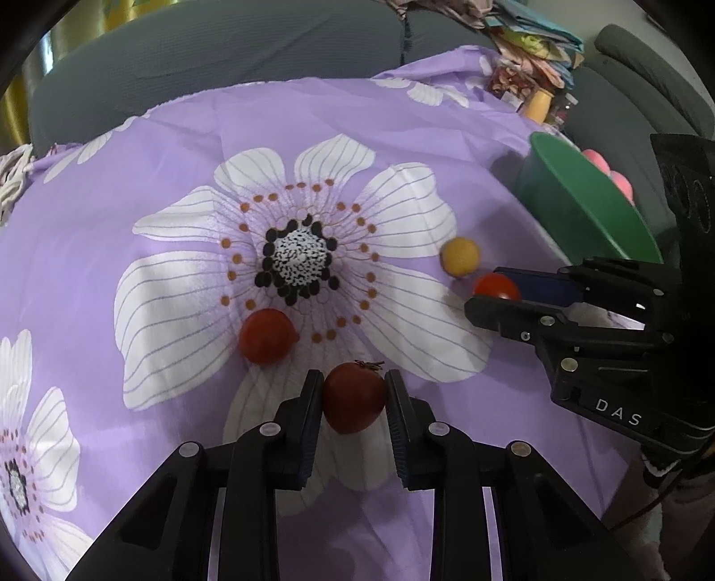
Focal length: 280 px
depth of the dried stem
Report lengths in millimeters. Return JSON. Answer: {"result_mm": 115}
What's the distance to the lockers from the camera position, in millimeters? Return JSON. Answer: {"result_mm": null}
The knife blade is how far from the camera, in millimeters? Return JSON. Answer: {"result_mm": null}
